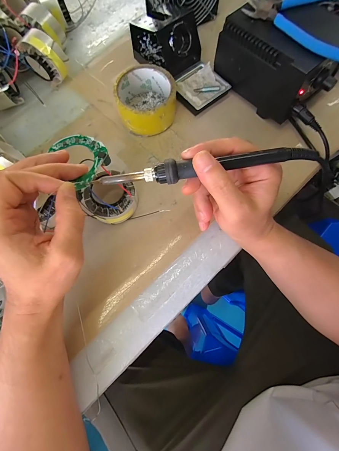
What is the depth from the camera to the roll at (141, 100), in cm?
33.9
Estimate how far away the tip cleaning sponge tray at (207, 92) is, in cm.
35.8
